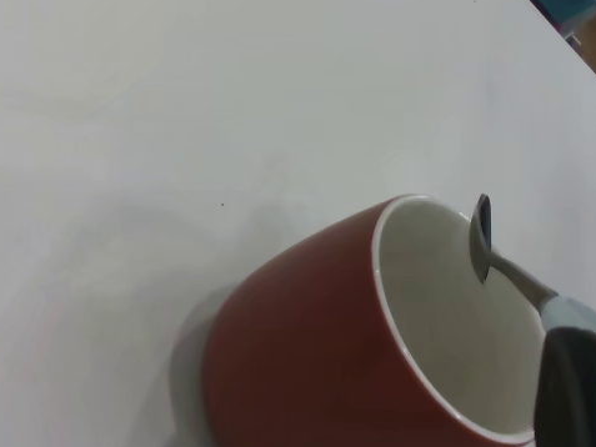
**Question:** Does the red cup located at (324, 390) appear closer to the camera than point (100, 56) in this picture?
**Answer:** yes

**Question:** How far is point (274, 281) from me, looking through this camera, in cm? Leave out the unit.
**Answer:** 23.5

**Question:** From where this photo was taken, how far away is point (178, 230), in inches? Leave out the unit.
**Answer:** 11.4

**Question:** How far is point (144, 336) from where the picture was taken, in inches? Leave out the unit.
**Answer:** 10.1

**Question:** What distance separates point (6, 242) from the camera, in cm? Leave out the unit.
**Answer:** 24.3

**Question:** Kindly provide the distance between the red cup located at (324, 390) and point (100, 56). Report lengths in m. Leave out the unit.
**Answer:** 0.171

